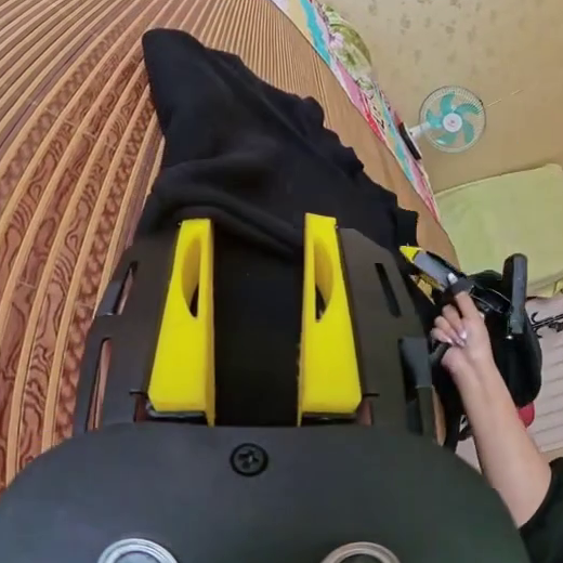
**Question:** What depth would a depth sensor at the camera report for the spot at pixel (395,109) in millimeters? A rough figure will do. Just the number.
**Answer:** 1568

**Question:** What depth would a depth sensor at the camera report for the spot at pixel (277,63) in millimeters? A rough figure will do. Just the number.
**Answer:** 397

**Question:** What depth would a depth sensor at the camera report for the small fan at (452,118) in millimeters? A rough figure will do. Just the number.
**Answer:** 1305

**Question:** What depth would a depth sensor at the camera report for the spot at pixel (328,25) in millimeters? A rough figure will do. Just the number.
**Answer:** 969

